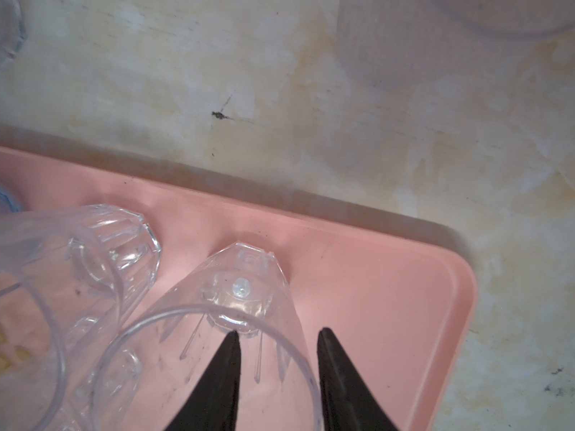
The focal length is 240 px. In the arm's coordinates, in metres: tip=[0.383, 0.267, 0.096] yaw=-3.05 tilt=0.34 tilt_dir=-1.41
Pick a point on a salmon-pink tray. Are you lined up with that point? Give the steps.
Salmon-pink tray: pixel (390, 289)
Spot straight below the gripper: (278, 267)
Error right in the image ~ 0.080 m
Error up in the image ~ -0.016 m
Image right, in the arm's axes = (cos(yaw), sin(yaw)) = (cos(-3.05), sin(-3.05)) = (-0.996, -0.091)
Image up, in the arm's axes = (-sin(yaw), cos(yaw)) = (0.091, -0.996)
Move = error right * image right + error up * image up = 0.080 * (-0.996, -0.091) + (-0.016) * (0.091, -0.996) = (-0.081, 0.009) m
Goal = tip + move = (0.383, 0.267) + (-0.081, 0.009) = (0.302, 0.276) m
Distance to move = sqrt((-0.081)**2 + 0.009**2) = 0.081 m
Lined up (within 0.02 m)? 0.081 >= 0.02, so no
